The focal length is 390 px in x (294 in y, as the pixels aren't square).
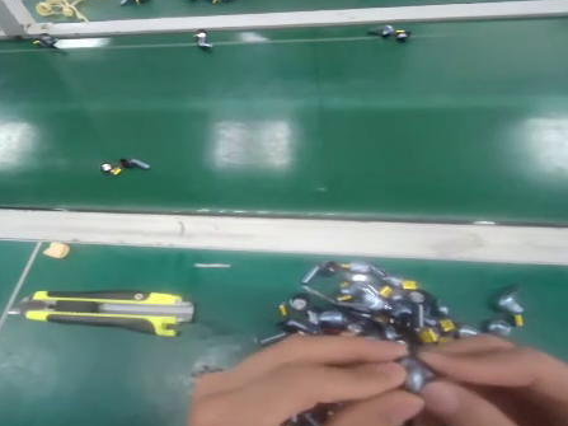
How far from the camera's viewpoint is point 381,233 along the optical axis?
14.32 inches

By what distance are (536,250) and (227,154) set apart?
3337mm

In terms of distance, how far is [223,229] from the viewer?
359mm

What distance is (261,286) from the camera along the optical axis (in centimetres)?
32.9

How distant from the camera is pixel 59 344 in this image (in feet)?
0.977

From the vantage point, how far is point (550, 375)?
0.180m

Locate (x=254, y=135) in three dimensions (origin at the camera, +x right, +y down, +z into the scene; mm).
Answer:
(-248, -823, 3107)

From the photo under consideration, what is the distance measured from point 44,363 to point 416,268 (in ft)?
1.007

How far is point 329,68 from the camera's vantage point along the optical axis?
1841 millimetres

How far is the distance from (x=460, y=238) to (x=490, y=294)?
6.0cm

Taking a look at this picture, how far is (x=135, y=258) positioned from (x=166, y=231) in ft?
0.136

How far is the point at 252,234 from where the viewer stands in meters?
0.356

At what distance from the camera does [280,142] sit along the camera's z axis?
3.072 m

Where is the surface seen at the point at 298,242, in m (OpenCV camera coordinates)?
(0.010, 0.033, 0.356)

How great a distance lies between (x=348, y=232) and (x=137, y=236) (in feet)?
0.629

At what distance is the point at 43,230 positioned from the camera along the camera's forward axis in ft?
1.170

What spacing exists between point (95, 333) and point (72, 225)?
0.137 metres

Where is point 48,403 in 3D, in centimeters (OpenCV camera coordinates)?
(-17.1, 18.1, 27.9)
